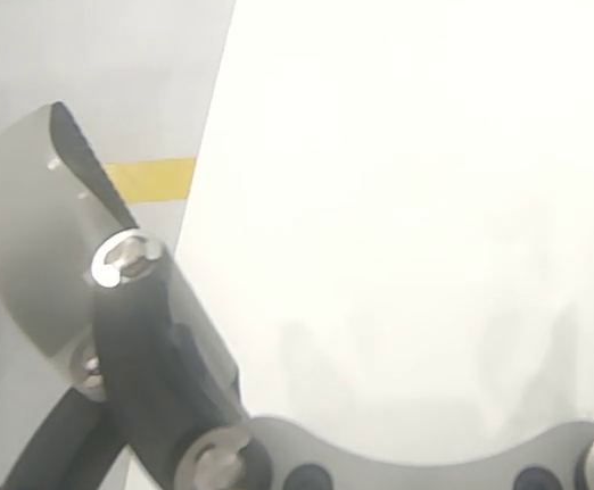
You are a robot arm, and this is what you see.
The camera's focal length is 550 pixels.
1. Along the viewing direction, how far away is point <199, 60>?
1.38 m.
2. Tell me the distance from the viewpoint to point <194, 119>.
1.30 m.
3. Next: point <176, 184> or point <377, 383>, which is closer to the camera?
Point <377, 383>.
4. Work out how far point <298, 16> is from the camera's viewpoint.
0.38 m.
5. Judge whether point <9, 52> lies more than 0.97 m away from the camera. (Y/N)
Y.
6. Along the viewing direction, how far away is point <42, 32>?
1.64 m.
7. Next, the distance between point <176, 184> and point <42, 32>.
0.79 m.
